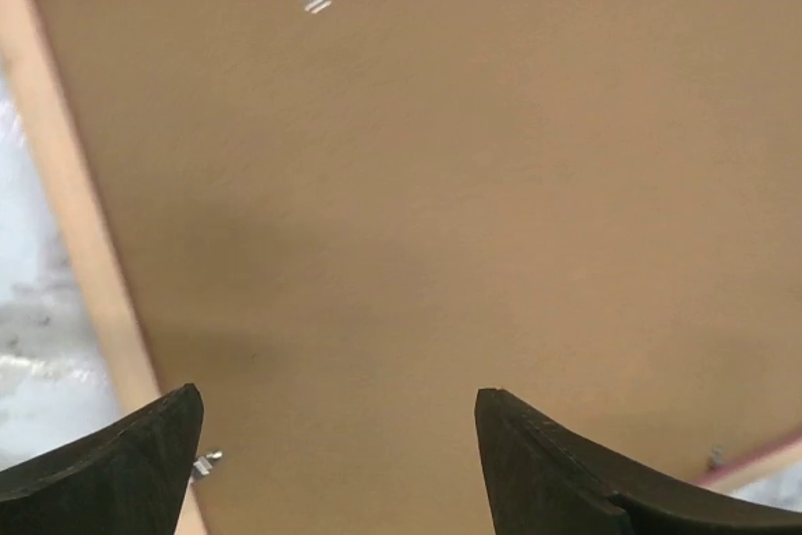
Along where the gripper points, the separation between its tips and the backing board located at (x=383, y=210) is 11.6 cm.
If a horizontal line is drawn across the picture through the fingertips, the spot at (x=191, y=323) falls above it.
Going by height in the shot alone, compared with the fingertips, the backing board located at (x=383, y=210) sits higher.
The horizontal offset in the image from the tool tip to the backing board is 1.5 cm to the right.
